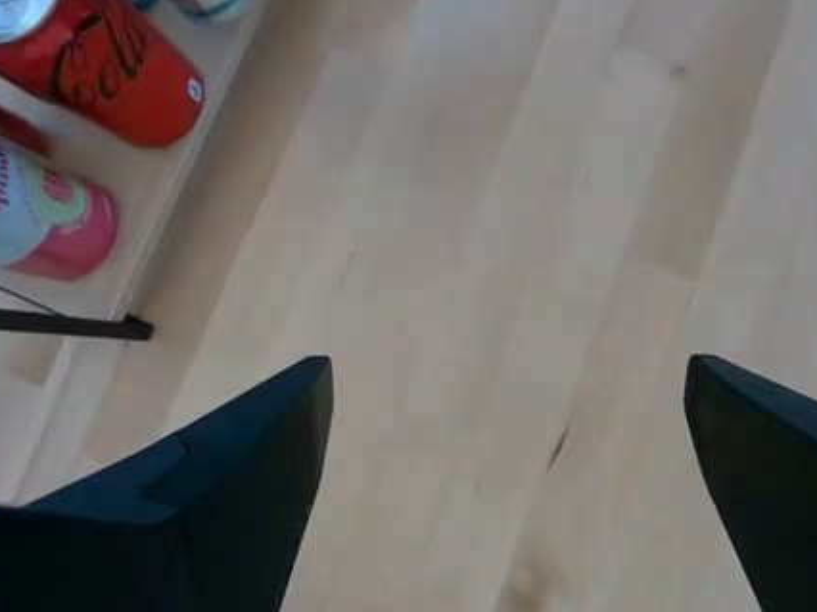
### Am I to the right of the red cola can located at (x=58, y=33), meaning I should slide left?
Yes.

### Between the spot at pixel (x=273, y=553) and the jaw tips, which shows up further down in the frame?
The spot at pixel (x=273, y=553).

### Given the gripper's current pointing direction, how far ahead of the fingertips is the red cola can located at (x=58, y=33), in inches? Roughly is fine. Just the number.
8

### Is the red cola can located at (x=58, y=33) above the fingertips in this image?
Yes.

